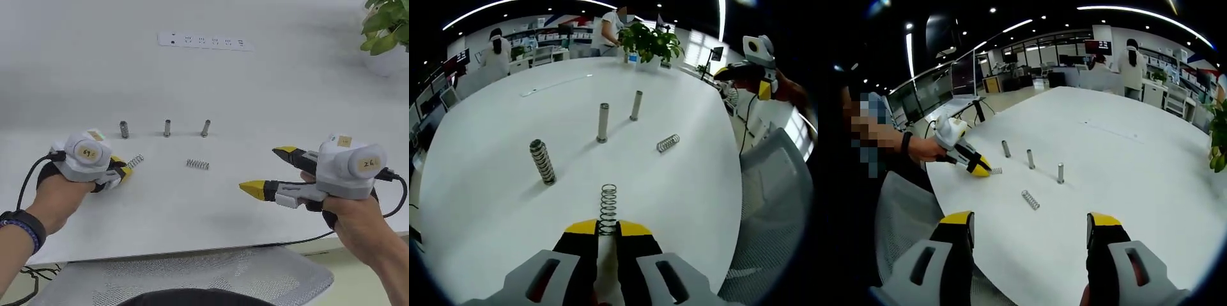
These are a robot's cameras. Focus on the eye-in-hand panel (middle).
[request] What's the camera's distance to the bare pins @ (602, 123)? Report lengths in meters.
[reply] 0.172 m
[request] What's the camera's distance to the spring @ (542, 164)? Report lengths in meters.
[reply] 0.116 m
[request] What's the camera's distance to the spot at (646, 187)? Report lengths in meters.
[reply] 0.153 m
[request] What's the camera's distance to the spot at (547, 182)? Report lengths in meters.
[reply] 0.138 m
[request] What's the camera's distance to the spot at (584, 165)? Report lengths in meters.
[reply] 0.165 m
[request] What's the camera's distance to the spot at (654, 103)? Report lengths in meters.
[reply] 0.321 m
